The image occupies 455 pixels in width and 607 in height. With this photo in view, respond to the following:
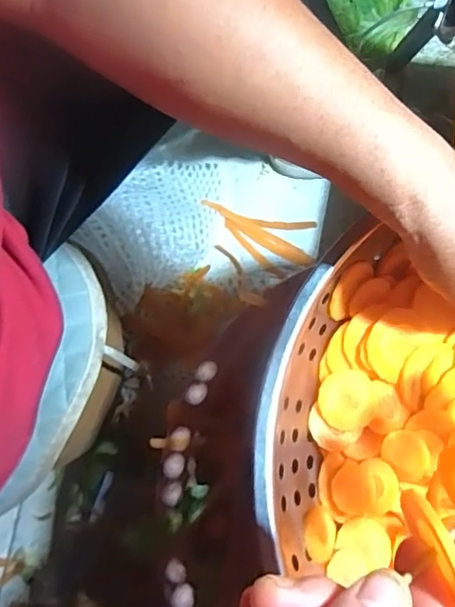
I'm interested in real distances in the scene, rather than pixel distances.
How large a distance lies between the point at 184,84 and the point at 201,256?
1.509ft

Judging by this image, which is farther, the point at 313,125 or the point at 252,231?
the point at 252,231

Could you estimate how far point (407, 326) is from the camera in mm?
338

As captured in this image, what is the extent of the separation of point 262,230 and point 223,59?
1.595ft

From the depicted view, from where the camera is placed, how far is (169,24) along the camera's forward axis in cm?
21.5

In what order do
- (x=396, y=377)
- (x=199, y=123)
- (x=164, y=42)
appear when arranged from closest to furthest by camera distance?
1. (x=164, y=42)
2. (x=199, y=123)
3. (x=396, y=377)

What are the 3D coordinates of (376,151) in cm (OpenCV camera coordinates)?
(6.6, -6.8, 22.7)

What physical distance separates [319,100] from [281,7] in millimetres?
45

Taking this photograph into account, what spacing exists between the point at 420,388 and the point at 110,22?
266 mm

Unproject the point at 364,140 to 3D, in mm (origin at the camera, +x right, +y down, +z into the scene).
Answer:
(60, -73, 226)

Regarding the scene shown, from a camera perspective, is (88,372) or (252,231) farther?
(252,231)

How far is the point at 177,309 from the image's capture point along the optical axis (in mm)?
699

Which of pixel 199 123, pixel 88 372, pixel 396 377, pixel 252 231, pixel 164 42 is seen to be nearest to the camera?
pixel 164 42

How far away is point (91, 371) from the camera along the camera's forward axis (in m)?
0.492

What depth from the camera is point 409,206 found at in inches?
9.40

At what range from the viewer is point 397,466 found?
0.335 m

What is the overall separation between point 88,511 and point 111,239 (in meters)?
0.285

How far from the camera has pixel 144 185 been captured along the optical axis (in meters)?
0.706

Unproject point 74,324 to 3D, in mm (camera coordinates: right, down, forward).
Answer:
(-121, 9, 499)

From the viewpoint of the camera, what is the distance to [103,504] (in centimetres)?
65.8

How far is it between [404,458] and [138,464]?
1.202 feet

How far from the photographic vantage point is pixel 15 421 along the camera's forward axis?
15.09 inches
